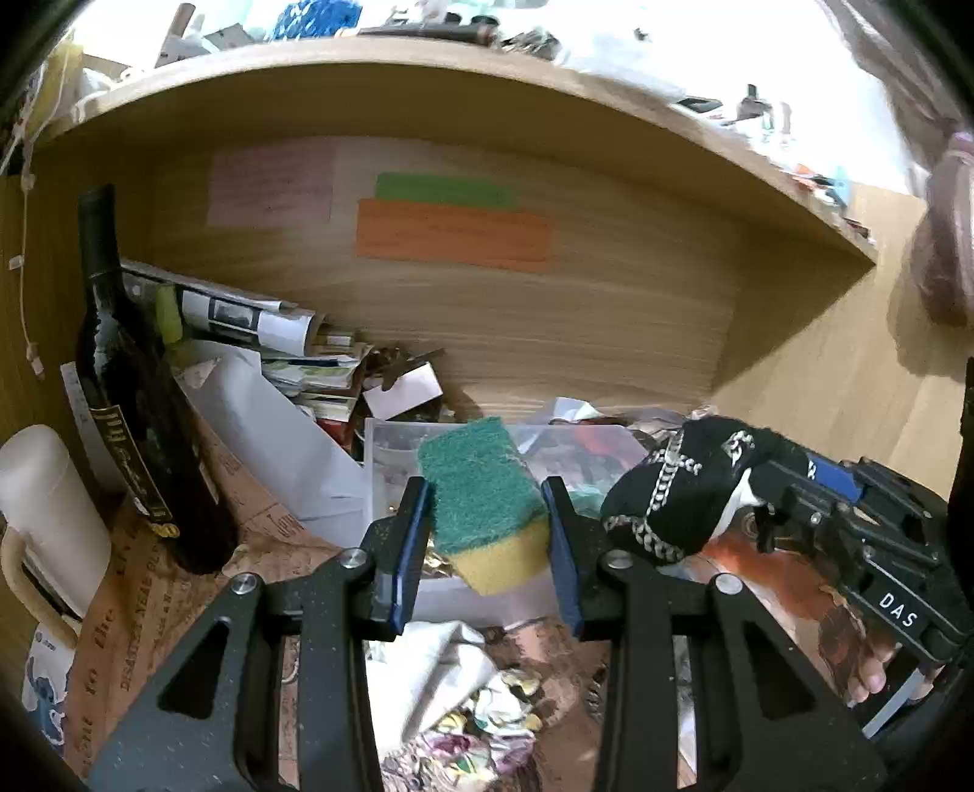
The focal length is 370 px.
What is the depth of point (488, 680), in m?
0.17
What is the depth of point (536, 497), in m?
0.10
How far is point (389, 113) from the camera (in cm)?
21.1
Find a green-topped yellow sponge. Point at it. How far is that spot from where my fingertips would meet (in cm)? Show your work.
Where the fingertips would meet: pixel (486, 491), depth ≈ 13.1 cm
Green-topped yellow sponge: pixel (488, 504), depth ≈ 10.0 cm
Forward = object depth - fingertip depth = 10.0 - 13.1 = -3.1 cm
Right of the fingertips ≈ 0.1 cm
Down from the fingertips ≈ -0.4 cm
Distance = √(forward² + right² + down²) = √((-3.1)² + 0.1² + (-0.4)²) = 3.1 cm
